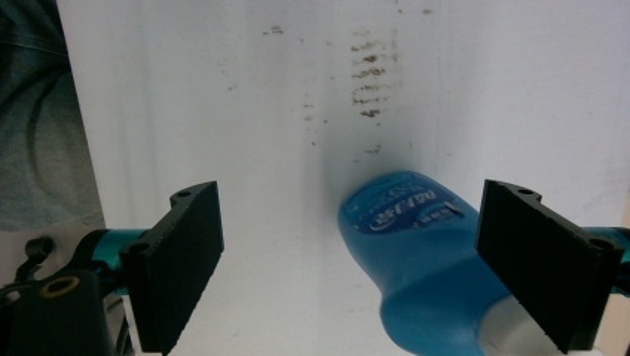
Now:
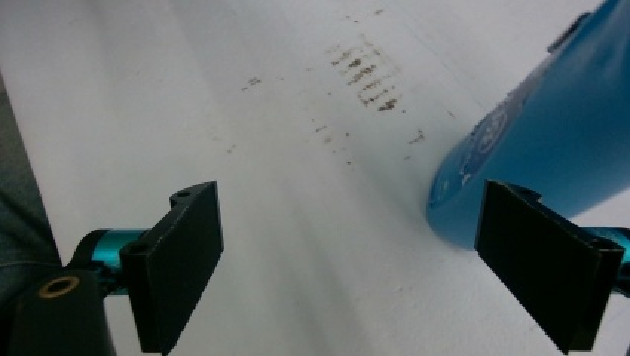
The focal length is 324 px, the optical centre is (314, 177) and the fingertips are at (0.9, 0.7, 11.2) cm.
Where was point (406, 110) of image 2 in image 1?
[381, 124]
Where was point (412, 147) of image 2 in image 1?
[364, 155]
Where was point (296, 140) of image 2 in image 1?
[285, 106]
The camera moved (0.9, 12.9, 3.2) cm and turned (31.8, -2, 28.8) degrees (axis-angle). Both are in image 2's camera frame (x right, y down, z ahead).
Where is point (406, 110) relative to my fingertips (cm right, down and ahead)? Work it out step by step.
Same point in image 1: (381, 124)
Lens distortion: small
Corrected for the turn = (381, 124) rotated by (-31.8, 2, -28.8) degrees = (407, 272)
Parallax in y = 272 - 110 = 162 px
Pixels from centre = 272 - 177 = 95 px
Depth = (focal length · move down - pixels from centre · move ahead) / parallax = (324 · 12.9 - 95 · 3.2) / 162 = (4179.6 - 304) / 162 = 3875.6 / 162 = 23.9 cm
Right of the camera = (x - centre x) · depth / focal length = (406 - 314) · 23.9 / 324 = 6.8 cm
Down from the camera = (y - centre y) · depth / focal length = (110 - 177) · 23.9 / 324 = -4.9 cm
Offset = (right, down, depth) - fingertips = (6.8, -4.9, 23.9) - (0.9, 0.7, 11.2) = (5.9, -5.6, 12.7) cm
Would the fingertips close on that exact spot? no
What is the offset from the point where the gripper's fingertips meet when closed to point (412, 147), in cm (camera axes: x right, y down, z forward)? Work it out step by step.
Same point in image 1: (364, 155)
Lens distortion: small
Corrected for the turn = (364, 155) rotated by (-31.8, 2, -28.8) degrees = (411, 311)
Parallax in y = 311 - 147 = 164 px
Pixels from centre = 311 - 177 = 134 px
Depth = (focal length · move down - pixels from centre · move ahead) / parallax = (324 · 12.9 - 134 · 3.2) / 164 = (4179.6 - 428.8) / 164 = 3750.8 / 164 = 22.9 cm
Right of the camera = (x - centre x) · depth / focal length = (412 - 314) · 22.9 / 324 = 6.9 cm
Down from the camera = (y - centre y) · depth / focal length = (147 - 177) · 22.9 / 324 = -2.1 cm
Offset = (right, down, depth) - fingertips = (6.9, -2.1, 22.9) - (0.9, 0.7, 11.2) = (6.0, -2.8, 11.7) cm
Would the fingertips close on that exact spot? no
